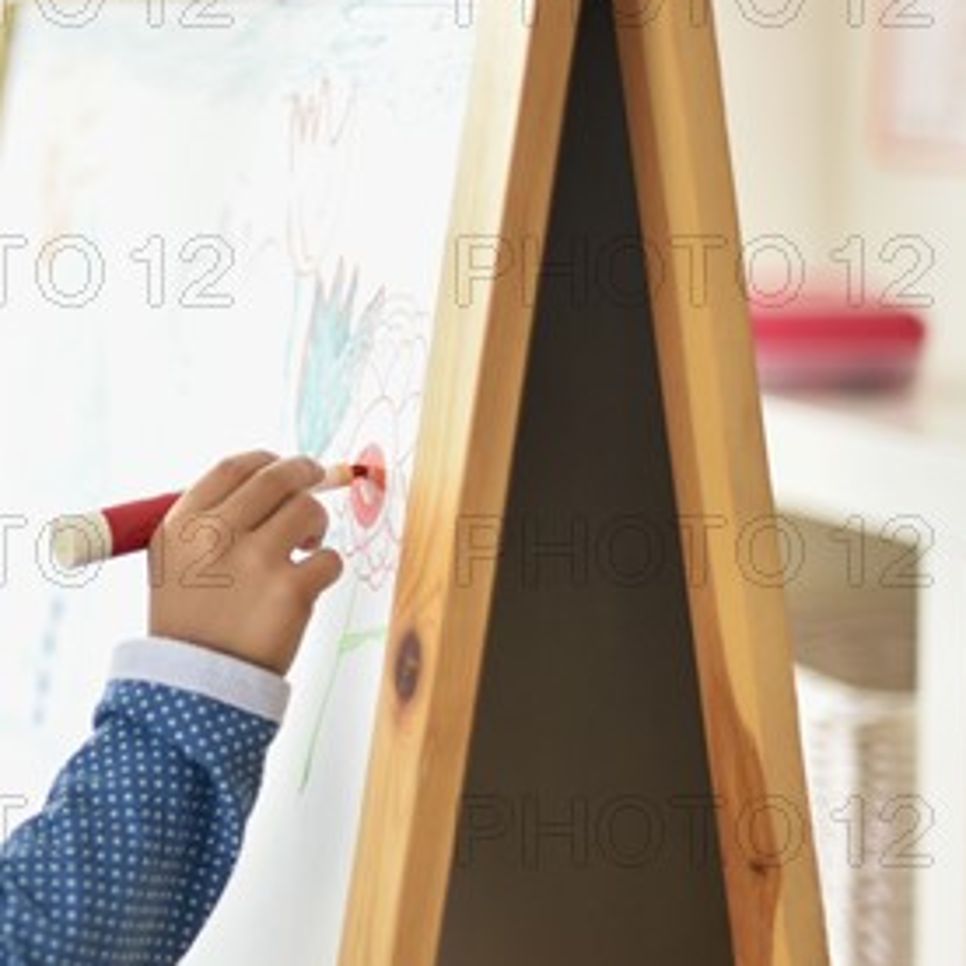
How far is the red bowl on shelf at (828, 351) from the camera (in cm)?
197.2
